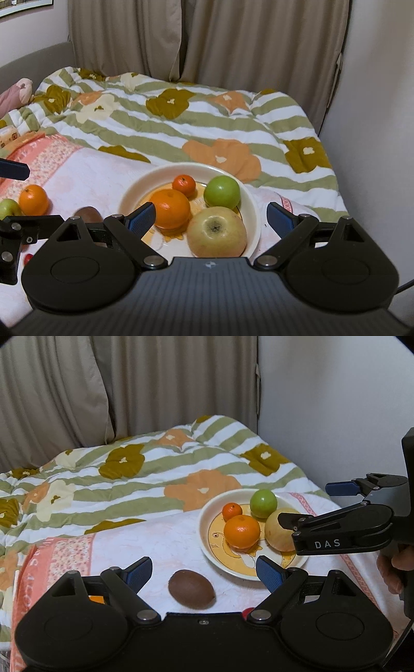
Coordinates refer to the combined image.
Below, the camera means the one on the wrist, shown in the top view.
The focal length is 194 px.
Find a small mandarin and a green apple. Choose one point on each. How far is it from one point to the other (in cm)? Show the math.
Small mandarin: at (184, 185), depth: about 28.6 cm
Green apple: at (222, 192), depth: about 26.1 cm
Difference in the image plane: about 5.6 cm
Depth difference = 28.6 - 26.1 = 2.5 cm
Distance = sqrt(difference in the image plane^2 + depth difference^2) = sqrt(5.6^2 + 2.5^2) = 6.1 cm
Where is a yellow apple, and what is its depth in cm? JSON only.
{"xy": [217, 235], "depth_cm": 19.6}
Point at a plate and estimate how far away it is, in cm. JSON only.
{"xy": [254, 207], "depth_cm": 26.4}
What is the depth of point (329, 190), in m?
0.516
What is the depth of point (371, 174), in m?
0.609
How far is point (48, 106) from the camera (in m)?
0.804
